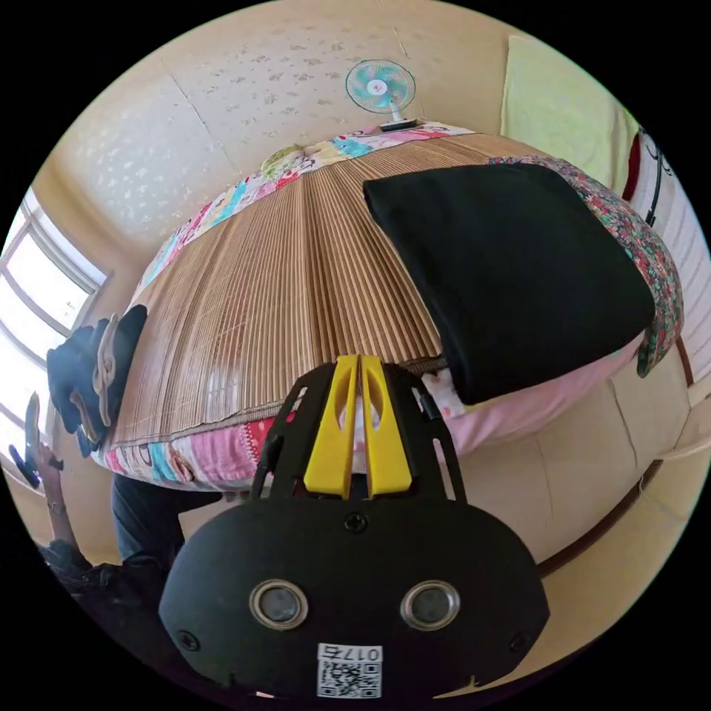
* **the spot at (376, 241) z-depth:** 25 cm
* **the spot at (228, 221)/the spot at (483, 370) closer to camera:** the spot at (483, 370)
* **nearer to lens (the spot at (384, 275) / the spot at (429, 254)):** the spot at (429, 254)
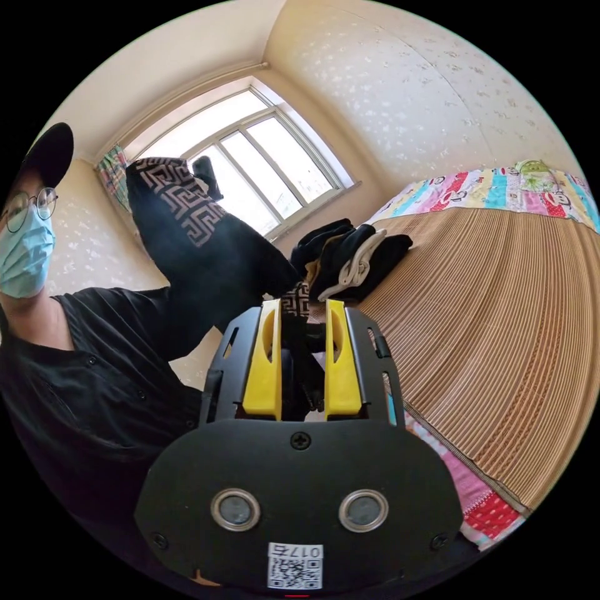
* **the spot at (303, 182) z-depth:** 155 cm
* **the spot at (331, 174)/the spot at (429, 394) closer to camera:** the spot at (429, 394)
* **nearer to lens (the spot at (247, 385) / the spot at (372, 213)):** the spot at (247, 385)
